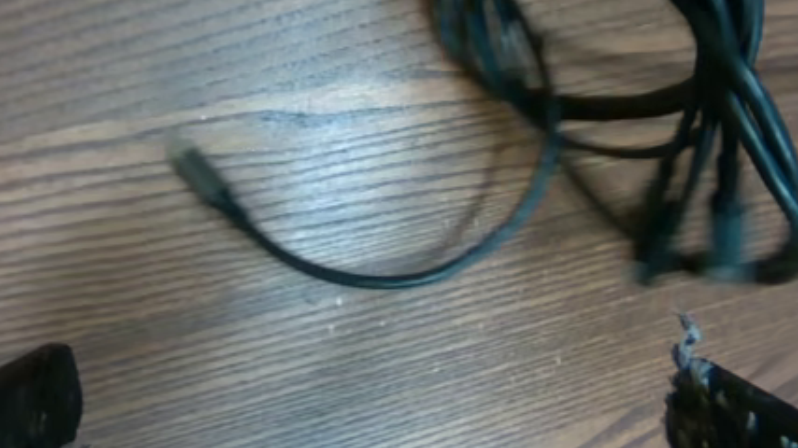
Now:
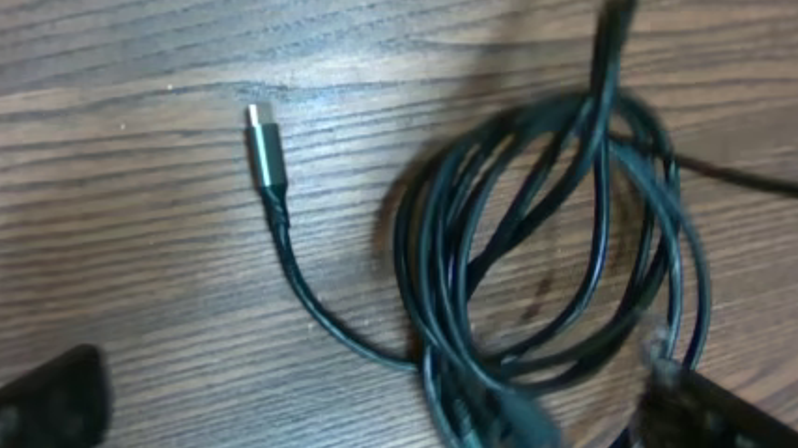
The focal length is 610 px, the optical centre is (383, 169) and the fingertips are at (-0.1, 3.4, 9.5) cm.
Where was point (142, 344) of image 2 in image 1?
[183, 344]
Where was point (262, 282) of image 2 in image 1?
[288, 287]
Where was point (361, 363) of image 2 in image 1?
[378, 361]
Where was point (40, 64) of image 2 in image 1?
[94, 101]
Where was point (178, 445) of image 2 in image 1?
[215, 437]
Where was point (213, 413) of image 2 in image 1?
[246, 407]
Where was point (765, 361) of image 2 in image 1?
[763, 358]
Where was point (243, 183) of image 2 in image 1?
[270, 199]
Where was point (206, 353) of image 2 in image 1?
[239, 352]
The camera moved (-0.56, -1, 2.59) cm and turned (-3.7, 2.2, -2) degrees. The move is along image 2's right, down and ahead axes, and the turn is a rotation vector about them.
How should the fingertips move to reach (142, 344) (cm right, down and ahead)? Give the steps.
In image 1: (183, 344)
Lens distortion: small
Without the rotation = (183, 344) rotated by (3.7, -2.2, 2) degrees = (155, 297)
Shift in y = 297 - 344 = -47 px
Pixels from centre = 297 - 169 = 128 px
Depth = (focal length · move down - pixels from centre · move ahead) / shift = (610 · (-1) - 128 · 2.59) / (-47) = (-610 - 331.52) / (-47) = -941.52 / (-47) = 20.0 cm
Right of the camera = (x - centre x) · depth / focal length = (142 - 383) · 20.0 / 610 = -7.9 cm
Down from the camera = (y - centre y) · depth / focal length = (344 - 169) · 20.0 / 610 = 5.7 cm
From the fingertips = (right, down, depth) - fingertips = (-7.9, 5.7, 20.0) - (-0.1, 3.4, 9.5) = (-7.8, 2.3, 10.5) cm
If I closed now, would that point be between the fingertips? no
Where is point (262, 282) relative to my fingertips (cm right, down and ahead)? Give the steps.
In image 1: (288, 287)
Lens distortion: small
Without the rotation = (288, 287) rotated by (3.7, -2.2, 2) degrees = (262, 243)
Shift in y = 243 - 282 = -39 px
Pixels from centre = 243 - 169 = 74 px
Depth = (focal length · move down - pixels from centre · move ahead) / shift = (610 · (-1) - 74 · 2.59) / (-39) = (-610 - 191.66) / (-39) = -801.66 / (-39) = 20.6 cm
Right of the camera = (x - centre x) · depth / focal length = (262 - 383) · 20.6 / 610 = -4.1 cm
Down from the camera = (y - centre y) · depth / focal length = (282 - 169) · 20.6 / 610 = 3.8 cm
From the fingertips = (right, down, depth) - fingertips = (-4.1, 3.8, 20.6) - (-0.1, 3.4, 9.5) = (-4.0, 0.4, 11.1) cm
If I closed now, would that point be between the fingertips? no
